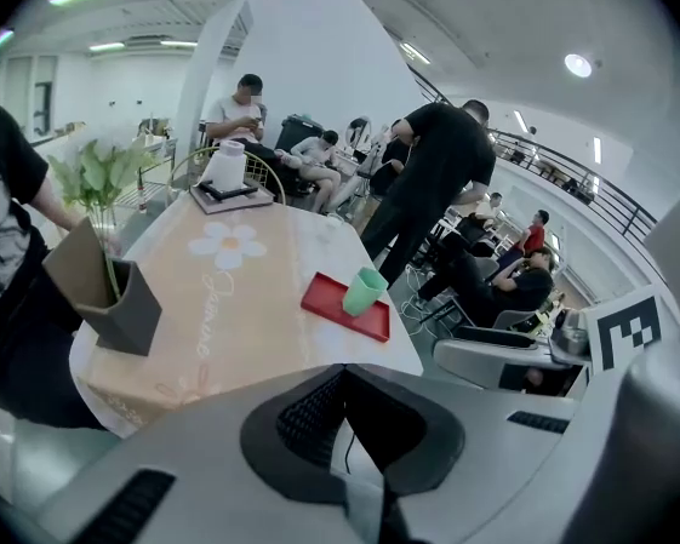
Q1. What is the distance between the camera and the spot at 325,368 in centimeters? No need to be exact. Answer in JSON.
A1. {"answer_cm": 10}

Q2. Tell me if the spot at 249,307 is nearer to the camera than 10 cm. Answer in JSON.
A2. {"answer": false}

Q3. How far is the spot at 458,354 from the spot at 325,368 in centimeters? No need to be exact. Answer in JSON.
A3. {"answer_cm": 10}

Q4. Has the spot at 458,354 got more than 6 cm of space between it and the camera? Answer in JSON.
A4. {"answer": true}

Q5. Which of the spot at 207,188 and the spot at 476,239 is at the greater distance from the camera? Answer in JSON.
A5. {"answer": "spot at 476,239"}

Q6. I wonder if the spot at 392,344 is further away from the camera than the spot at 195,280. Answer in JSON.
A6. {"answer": true}

